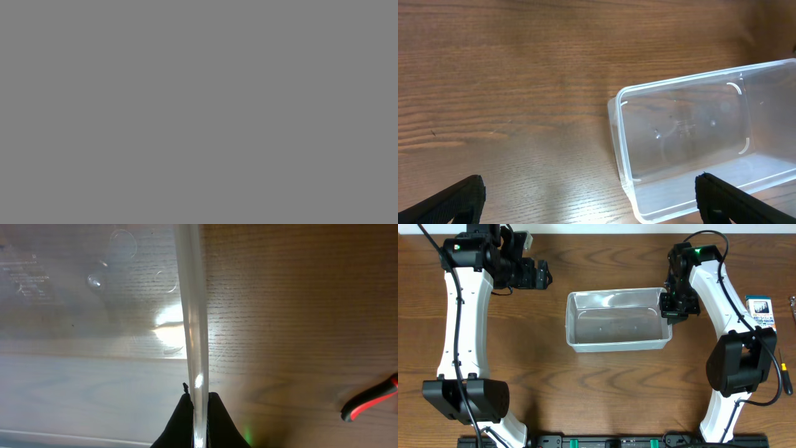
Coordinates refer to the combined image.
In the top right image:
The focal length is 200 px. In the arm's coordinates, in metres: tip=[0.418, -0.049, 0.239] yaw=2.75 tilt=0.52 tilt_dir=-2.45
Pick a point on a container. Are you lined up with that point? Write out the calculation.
Container: pixel (690, 143)
Going straight down, the gripper lands at: (558, 132)
Offset right in the image ≈ 0.260 m
Offset up in the image ≈ -0.026 m
Image right, in the arm's axes = (cos(yaw), sin(yaw)) = (cos(2.75), sin(2.75)) = (-0.924, 0.382)
Image up, in the arm's axes = (-sin(yaw), cos(yaw)) = (-0.382, -0.924)
Move = offset right × image right + offset up × image up = 0.260 × (-0.924, 0.382) + (-0.026) × (-0.382, -0.924) = (-0.230, 0.123) m
Goal = tip + move = (0.418, -0.049) + (-0.230, 0.123) = (0.188, 0.074) m
Distance to move = √((-0.230)² + 0.123²) = 0.261 m
Lined up (within 0.02 m)? 0.261 ≥ 0.02, so no
